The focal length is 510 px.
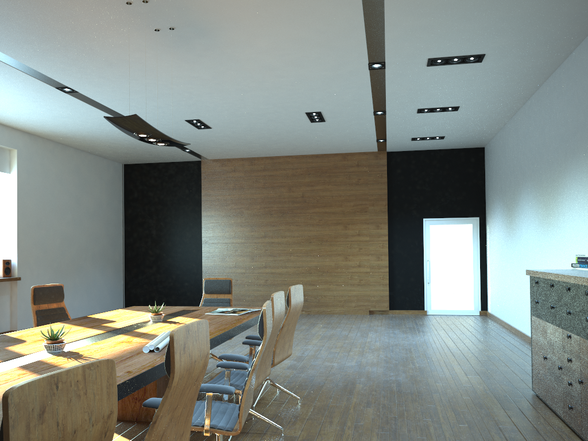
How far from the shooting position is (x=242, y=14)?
15.9ft

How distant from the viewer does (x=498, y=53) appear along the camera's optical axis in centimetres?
591

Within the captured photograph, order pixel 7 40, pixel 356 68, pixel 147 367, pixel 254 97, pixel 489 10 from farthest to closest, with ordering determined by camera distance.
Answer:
pixel 254 97 → pixel 356 68 → pixel 7 40 → pixel 489 10 → pixel 147 367

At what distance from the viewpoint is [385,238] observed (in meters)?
11.5

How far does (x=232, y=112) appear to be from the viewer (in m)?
8.22

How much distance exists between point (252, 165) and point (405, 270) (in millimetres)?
4326

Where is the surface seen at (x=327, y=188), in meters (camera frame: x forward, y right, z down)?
(11.77, 0.78, -1.28)

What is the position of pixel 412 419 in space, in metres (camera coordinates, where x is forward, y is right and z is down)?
(4.34, 1.01, 1.50)

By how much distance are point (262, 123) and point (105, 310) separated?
6125mm

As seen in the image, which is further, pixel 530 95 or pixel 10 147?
pixel 10 147

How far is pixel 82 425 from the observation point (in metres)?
1.43

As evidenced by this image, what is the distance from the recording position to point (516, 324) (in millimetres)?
8677

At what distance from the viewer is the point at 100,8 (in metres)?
4.71

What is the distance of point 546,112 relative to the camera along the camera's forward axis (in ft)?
22.6

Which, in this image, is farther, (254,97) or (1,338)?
(254,97)

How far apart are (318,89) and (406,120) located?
92.6 inches

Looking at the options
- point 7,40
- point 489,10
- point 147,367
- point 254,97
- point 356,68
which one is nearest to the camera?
point 147,367

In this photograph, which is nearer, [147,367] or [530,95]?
[147,367]

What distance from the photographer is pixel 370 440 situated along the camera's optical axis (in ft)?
12.7

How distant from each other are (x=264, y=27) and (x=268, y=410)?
3.74m

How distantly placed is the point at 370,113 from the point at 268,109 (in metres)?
1.68

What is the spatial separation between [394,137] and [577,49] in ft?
15.2

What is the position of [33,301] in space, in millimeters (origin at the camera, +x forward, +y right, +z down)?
(5329, -2734, 605)
